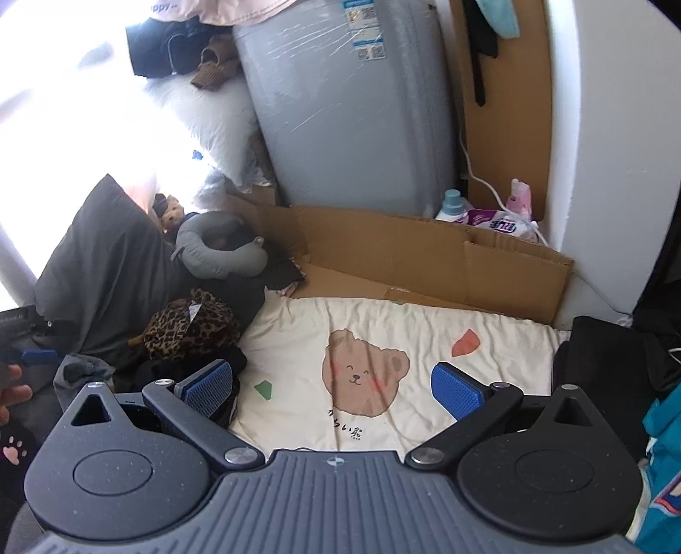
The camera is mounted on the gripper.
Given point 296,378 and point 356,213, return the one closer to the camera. point 296,378
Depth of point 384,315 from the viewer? approx. 762 millimeters
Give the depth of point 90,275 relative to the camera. approx. 669 millimeters
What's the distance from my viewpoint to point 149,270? approx. 788 millimeters
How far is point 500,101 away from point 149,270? approx. 1056 millimeters
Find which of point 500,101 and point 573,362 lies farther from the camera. point 500,101
